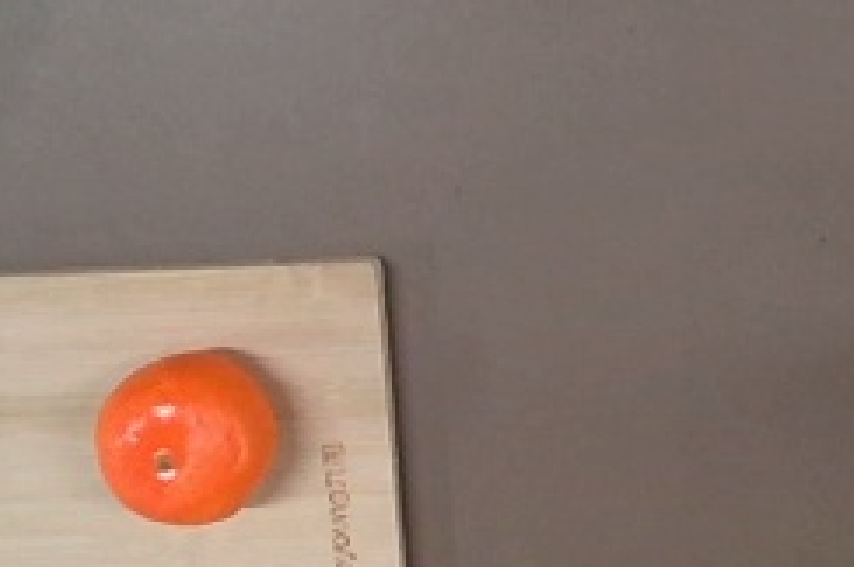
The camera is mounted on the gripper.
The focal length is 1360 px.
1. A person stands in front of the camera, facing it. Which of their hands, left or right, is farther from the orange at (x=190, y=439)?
left
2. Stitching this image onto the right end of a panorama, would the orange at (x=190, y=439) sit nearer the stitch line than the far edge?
yes
